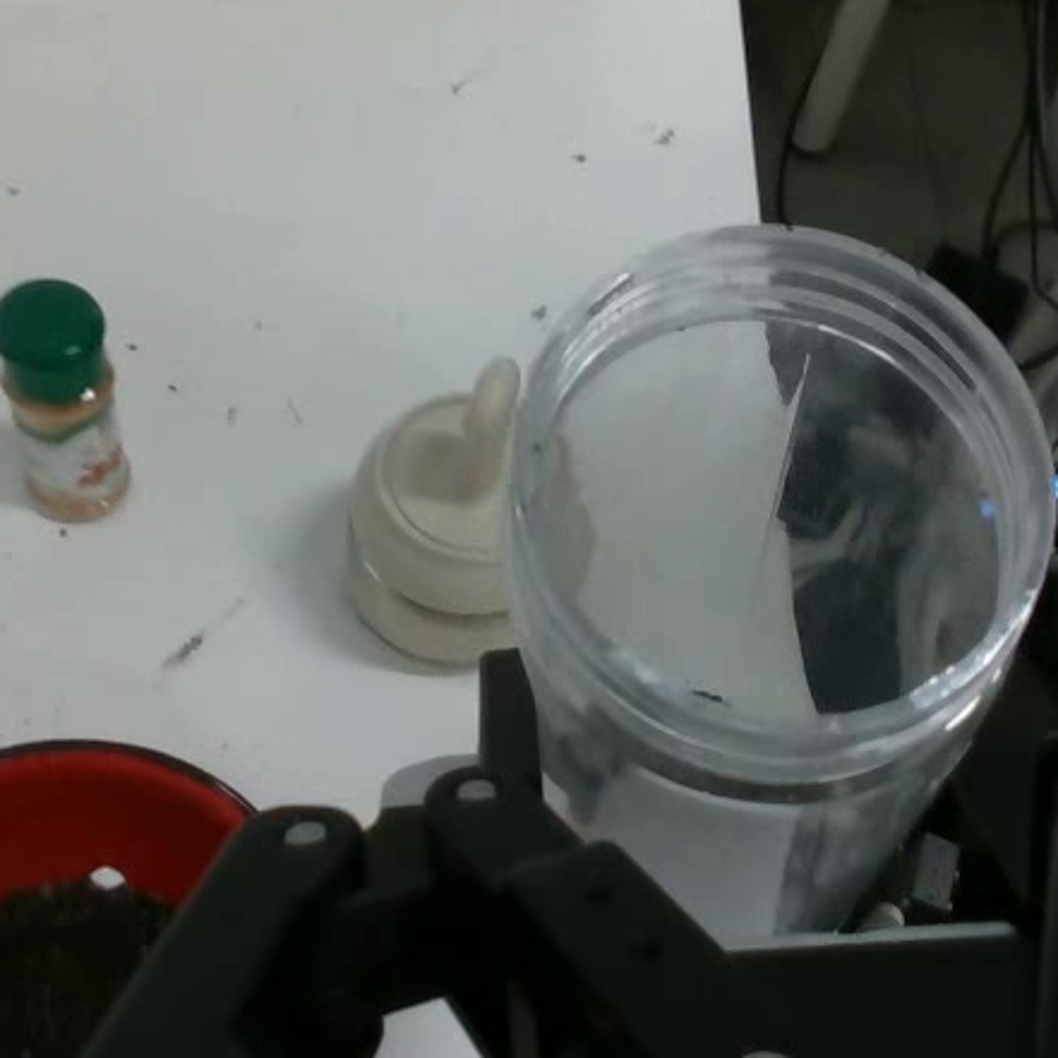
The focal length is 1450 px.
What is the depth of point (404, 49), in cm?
70.7
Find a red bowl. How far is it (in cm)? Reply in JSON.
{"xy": [44, 812], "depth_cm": 45.2}
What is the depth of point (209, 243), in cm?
62.9
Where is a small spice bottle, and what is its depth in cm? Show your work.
Location: (49, 325)
Edges: (12, 408), (111, 392)
Apparent size = sqrt((111 - 12)^2 + (408 - 392)^2) = 100 px
Actual size ≈ 3.2 cm
Depth = focal length * actual size / apparent size = 1450 * 3.2 / 100 = 46.4 cm
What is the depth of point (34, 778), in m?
0.443
